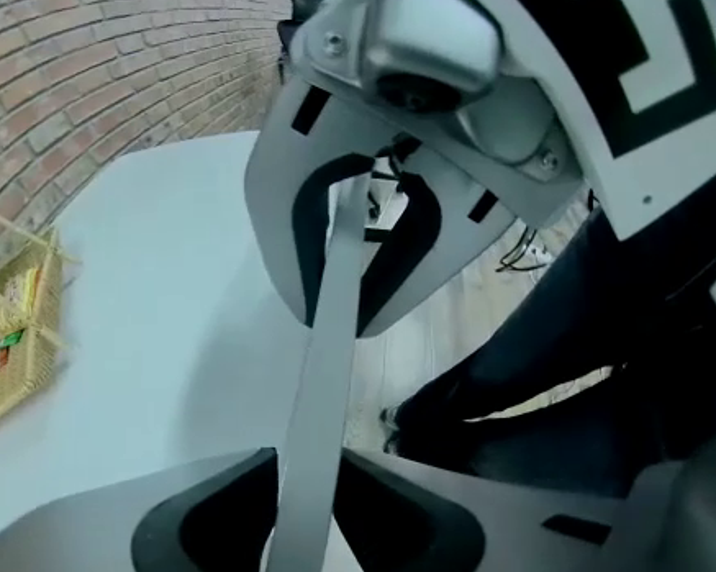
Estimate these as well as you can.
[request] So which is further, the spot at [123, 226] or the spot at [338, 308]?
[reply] The spot at [123, 226].
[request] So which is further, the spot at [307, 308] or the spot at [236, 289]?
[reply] The spot at [236, 289].
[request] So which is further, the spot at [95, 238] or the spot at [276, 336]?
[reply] The spot at [95, 238].
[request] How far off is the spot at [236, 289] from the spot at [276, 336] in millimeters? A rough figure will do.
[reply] ~65mm.
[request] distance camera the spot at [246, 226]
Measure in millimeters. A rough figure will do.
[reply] ~265mm.
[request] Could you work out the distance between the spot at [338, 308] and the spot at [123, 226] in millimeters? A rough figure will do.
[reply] ~367mm.
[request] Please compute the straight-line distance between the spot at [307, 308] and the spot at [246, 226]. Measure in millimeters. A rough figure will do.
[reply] ~191mm.
